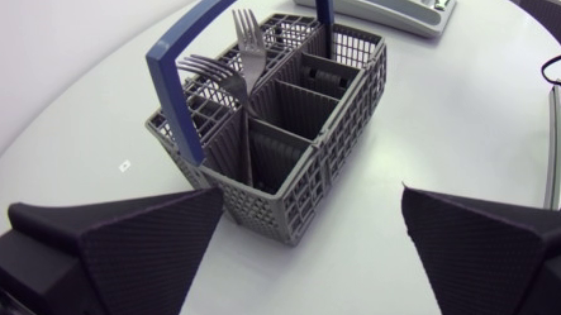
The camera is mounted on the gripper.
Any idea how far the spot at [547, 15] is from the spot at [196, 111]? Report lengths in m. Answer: Looks like 2.004 metres.
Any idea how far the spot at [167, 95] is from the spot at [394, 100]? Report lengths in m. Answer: Looks like 0.321 metres.
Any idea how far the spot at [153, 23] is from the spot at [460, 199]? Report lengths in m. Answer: Looks like 0.799 metres.
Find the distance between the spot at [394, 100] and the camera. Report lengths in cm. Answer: It's roughly 37.9 centimetres from the lens.
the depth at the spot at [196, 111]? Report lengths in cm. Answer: Depth: 23.4 centimetres.
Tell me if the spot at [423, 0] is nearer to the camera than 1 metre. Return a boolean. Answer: True
